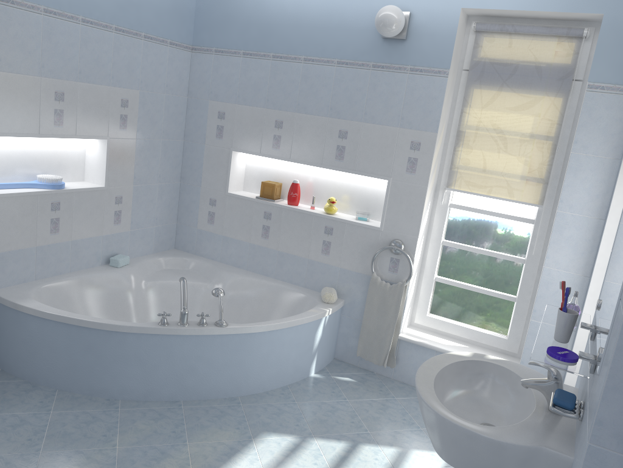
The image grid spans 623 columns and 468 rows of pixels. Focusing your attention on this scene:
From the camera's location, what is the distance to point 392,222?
11.6ft

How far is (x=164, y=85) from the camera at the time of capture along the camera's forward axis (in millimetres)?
3931

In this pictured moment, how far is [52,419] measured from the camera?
273 cm

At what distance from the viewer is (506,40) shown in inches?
128

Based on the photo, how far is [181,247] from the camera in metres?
4.40

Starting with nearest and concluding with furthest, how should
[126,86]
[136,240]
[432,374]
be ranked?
[432,374] → [126,86] → [136,240]

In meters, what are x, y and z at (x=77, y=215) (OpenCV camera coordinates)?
(-1.52, -0.12, 3.50)

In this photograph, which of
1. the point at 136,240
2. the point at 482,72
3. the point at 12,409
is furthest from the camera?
the point at 136,240

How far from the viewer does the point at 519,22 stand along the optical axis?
3.23 meters

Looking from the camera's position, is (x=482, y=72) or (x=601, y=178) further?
(x=482, y=72)

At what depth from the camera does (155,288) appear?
12.7ft

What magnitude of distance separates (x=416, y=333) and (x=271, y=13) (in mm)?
2421

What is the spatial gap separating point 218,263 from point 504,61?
2.46 meters

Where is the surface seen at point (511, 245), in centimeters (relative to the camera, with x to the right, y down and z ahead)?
(127, 7, 342)

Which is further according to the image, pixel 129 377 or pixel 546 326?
pixel 129 377

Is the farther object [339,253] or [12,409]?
[339,253]

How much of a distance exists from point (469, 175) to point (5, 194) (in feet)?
9.06

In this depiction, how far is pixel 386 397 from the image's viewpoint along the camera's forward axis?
3435 millimetres

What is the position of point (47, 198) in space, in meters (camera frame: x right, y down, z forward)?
(-1.60, -0.21, 3.28)

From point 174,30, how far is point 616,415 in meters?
3.66

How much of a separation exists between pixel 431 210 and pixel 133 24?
2332mm

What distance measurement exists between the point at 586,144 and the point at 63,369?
123 inches

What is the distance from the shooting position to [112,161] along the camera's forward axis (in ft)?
12.0
